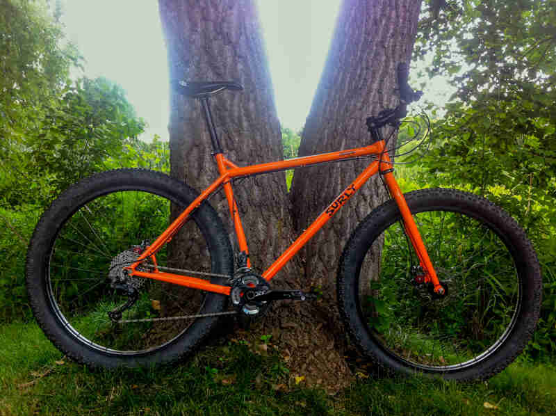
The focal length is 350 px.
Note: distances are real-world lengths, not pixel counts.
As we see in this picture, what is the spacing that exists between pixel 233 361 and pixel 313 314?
1.81ft

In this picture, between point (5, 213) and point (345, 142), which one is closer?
point (345, 142)

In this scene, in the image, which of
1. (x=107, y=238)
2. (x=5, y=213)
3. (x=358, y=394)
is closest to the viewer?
(x=358, y=394)

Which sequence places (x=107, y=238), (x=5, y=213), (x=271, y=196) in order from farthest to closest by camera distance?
1. (x=5, y=213)
2. (x=107, y=238)
3. (x=271, y=196)

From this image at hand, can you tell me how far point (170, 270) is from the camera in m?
1.87

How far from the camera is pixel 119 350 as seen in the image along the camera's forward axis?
2.04 metres

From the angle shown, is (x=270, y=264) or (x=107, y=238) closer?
(x=270, y=264)

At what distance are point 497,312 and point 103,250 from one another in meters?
2.86

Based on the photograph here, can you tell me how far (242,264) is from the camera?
1.87 metres

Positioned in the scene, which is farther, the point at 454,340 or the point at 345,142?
the point at 454,340

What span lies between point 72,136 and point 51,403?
1912 mm

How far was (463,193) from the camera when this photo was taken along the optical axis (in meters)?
1.90

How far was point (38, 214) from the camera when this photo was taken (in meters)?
3.51

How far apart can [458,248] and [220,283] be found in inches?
61.6

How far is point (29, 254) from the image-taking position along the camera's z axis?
1810 millimetres

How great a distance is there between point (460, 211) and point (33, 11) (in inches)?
368

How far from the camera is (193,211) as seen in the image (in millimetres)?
1873

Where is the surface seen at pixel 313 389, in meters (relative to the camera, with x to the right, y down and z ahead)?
(0.18, 0.91, 1.76)

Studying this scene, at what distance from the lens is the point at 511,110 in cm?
265

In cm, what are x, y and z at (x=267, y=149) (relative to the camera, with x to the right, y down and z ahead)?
(-6, -36, 212)

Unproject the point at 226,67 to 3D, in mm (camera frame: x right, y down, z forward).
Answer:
(-299, -809, 2023)

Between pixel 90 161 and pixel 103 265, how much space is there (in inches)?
40.0

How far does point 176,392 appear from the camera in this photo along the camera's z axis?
1669 millimetres
